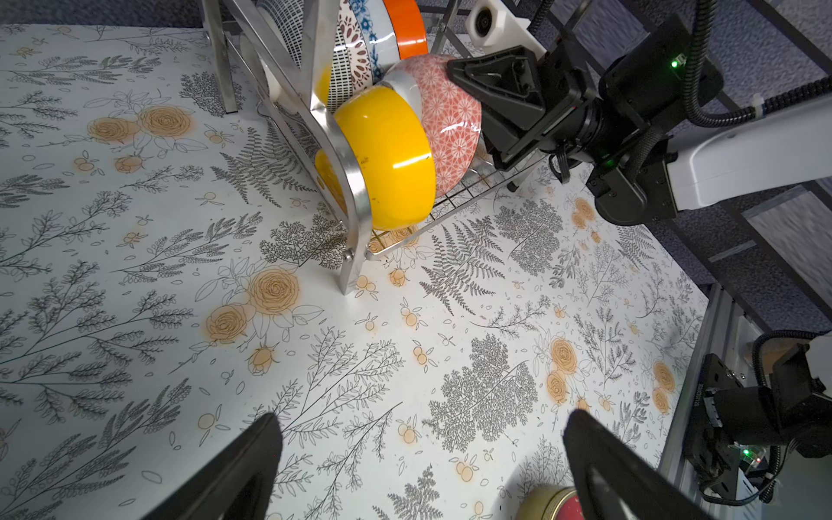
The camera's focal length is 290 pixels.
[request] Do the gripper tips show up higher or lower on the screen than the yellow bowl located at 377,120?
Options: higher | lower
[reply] lower
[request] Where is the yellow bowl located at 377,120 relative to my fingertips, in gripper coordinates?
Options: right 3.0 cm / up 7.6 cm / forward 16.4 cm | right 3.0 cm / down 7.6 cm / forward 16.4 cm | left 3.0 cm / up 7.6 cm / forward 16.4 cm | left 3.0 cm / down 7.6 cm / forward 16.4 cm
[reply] left 3.0 cm / up 7.6 cm / forward 16.4 cm
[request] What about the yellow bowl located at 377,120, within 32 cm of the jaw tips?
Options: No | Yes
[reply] Yes
